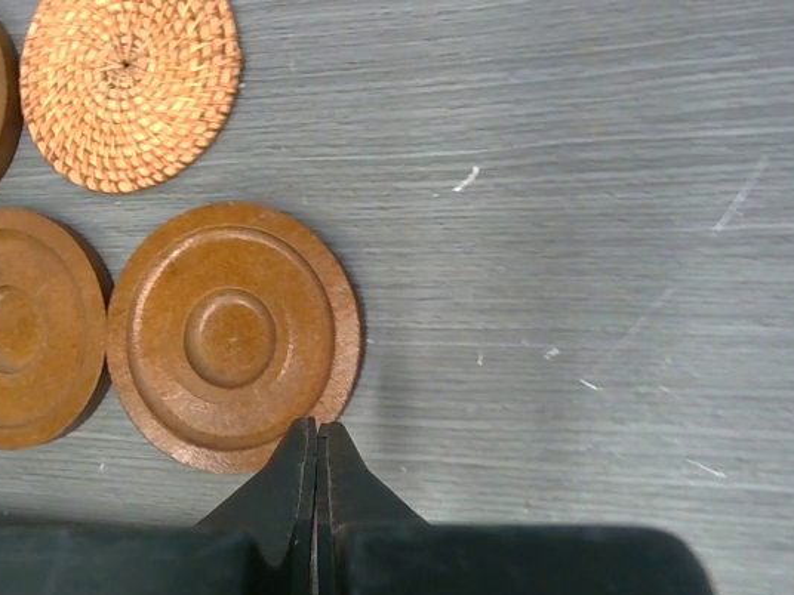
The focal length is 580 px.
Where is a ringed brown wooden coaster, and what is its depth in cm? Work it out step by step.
Location: (233, 344)
Edges: (124, 405), (338, 262)
Apparent size = √((338 − 124)² + (405 − 262)²) = 257 px
Physical size ≈ 10.8 cm
Distance from the camera = focal length × physical size / apparent size = 580 × 10.8 / 257 = 24.4 cm
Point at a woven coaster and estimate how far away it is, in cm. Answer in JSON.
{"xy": [128, 80], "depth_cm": 24.8}
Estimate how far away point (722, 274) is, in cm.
20.0
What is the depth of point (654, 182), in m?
0.204
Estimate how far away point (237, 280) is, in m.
0.235
